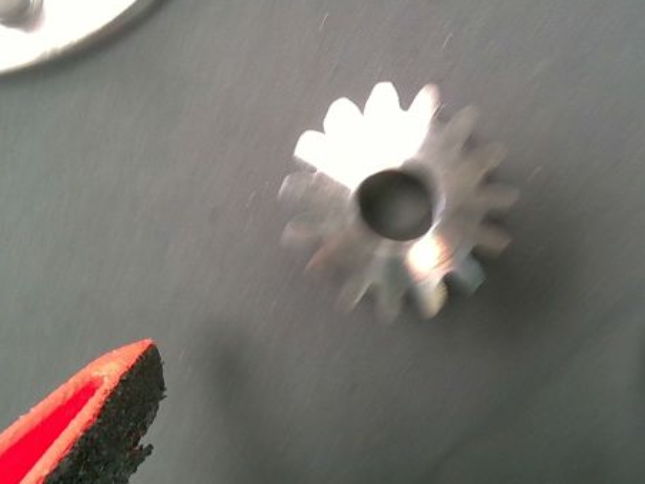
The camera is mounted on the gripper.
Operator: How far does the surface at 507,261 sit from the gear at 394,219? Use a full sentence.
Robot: Going straight from the gear at 394,219 to the surface at 507,261 covers 0.027 m.
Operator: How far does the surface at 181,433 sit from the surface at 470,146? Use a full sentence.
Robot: Going straight from the surface at 470,146 to the surface at 181,433 covers 0.094 m.
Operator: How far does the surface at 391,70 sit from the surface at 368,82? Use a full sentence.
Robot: Going straight from the surface at 368,82 to the surface at 391,70 covers 0.006 m.
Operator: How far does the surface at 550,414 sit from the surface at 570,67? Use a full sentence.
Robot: Going straight from the surface at 570,67 to the surface at 550,414 covers 0.078 m.
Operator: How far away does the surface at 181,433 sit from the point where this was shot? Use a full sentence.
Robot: From where the picture was taken, the surface at 181,433 is about 0.134 m away.
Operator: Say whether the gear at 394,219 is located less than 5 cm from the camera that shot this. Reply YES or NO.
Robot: NO
